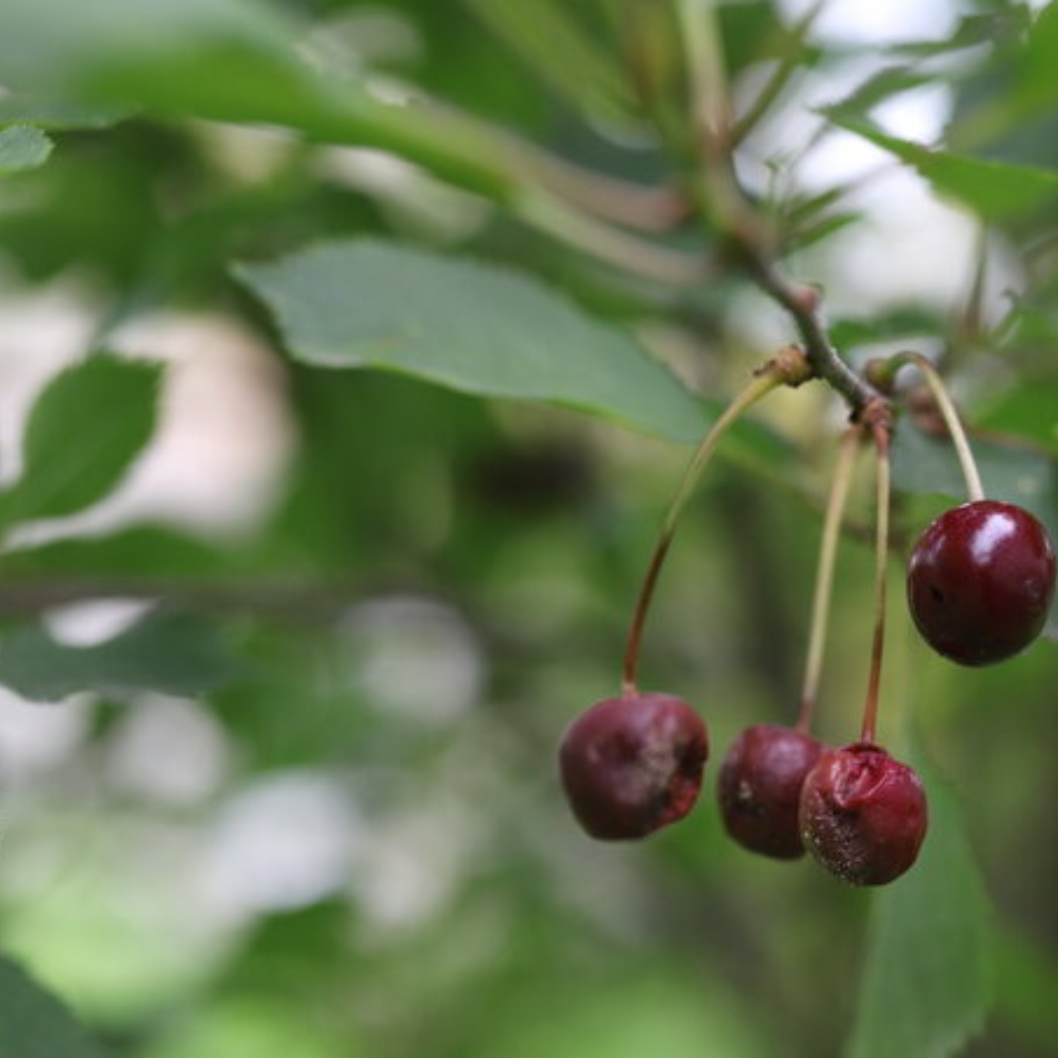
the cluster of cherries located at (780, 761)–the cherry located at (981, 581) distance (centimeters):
4.0
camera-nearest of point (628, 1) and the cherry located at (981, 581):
cherry located at (981, 581)
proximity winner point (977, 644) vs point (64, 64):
point (64, 64)
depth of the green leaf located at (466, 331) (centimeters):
27.9
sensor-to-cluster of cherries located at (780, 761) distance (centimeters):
26.3
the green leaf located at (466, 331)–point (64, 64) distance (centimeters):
10.8
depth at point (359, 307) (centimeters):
28.2
